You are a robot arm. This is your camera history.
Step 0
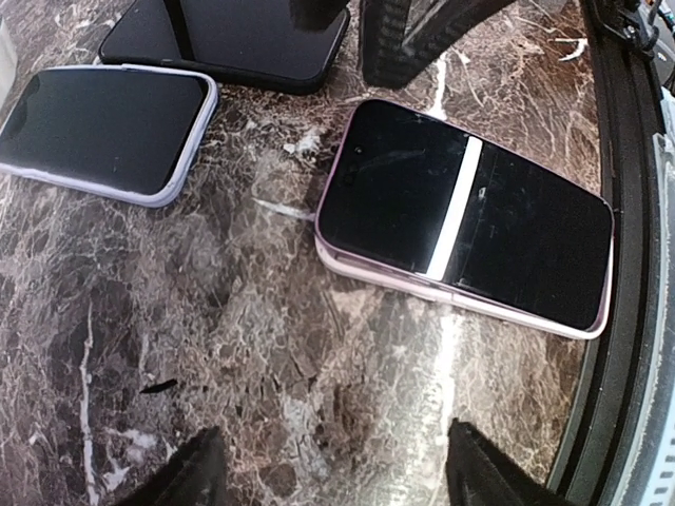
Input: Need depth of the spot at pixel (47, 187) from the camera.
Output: About 16.3 cm.
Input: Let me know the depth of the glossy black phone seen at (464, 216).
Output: About 14.4 cm.
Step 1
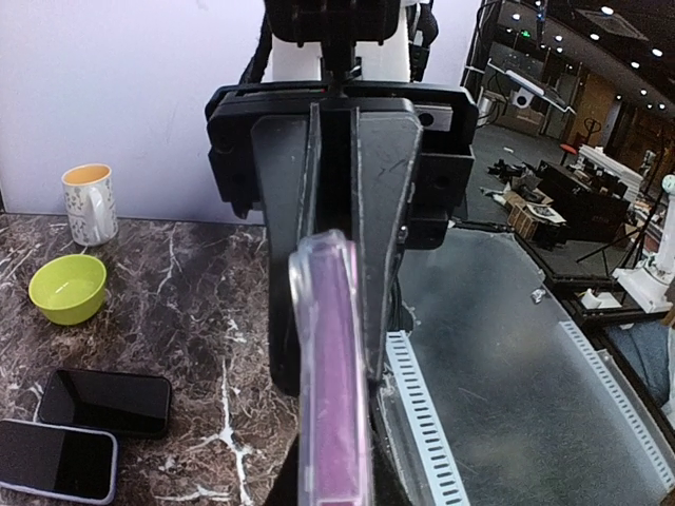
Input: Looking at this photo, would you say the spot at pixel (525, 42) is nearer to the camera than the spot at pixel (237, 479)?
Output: No.
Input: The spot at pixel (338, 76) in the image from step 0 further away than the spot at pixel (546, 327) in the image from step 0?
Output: Yes.
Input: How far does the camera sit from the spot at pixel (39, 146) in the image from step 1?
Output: About 56.2 cm.
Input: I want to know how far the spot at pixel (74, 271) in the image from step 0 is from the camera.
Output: About 15.2 cm.
